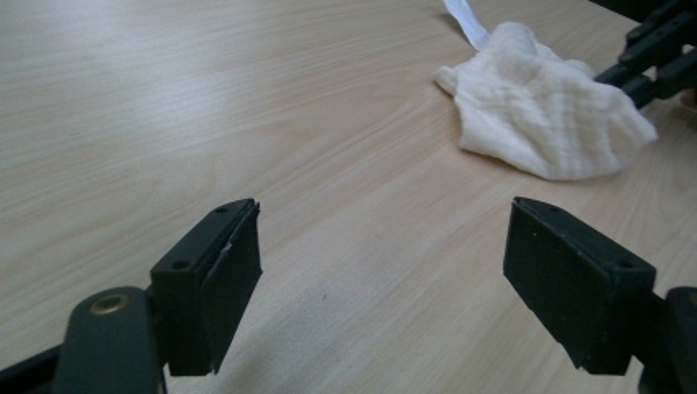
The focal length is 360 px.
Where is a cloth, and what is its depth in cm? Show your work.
Location: (546, 115)
Opposite edges: (457, 64), (621, 168)
Size in the image = √((621 − 457)² + (168 − 64)²) = 194 px
Physical size ≈ 12.9 cm
Depth = focal length × physical size ÷ size in the image = 360 × 12.9 ÷ 194 = 23.9 cm
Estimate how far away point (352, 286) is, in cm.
15.1
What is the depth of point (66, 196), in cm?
15.3
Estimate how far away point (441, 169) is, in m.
0.207
